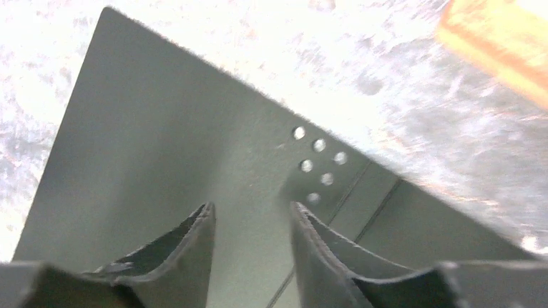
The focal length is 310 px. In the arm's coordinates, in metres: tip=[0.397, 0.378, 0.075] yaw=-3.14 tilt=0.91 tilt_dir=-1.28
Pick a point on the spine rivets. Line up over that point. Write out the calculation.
Spine rivets: pixel (306, 165)
Spot straight below the gripper: (282, 196)
Gap right in the picture ≈ 0.016 m
Gap up in the picture ≈ 0.020 m
Picture right, in the arm's axes = (cos(yaw), sin(yaw)) = (cos(-3.14), sin(-3.14)) = (-1.000, -0.002)
Picture up, in the arm's axes = (-sin(yaw), cos(yaw)) = (0.002, -1.000)
Move = gap right · picture right + gap up · picture up = 0.016 · (-1.000, -0.002) + 0.020 · (0.002, -1.000) = (-0.016, -0.020) m
New position = tip + move = (0.397, 0.378) + (-0.016, -0.020) = (0.381, 0.358) m
Distance to move = √((-0.016)² + (-0.020)²) = 0.026 m
Lined up before moving (within 0.02 m)? 0.026 ≥ 0.02, so no
